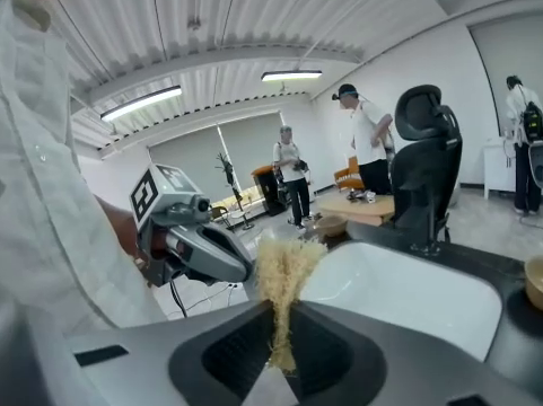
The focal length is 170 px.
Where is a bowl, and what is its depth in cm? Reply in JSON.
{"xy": [331, 226], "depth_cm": 59.8}
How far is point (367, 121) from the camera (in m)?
1.56
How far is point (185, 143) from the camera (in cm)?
332.5
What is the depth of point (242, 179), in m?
3.94
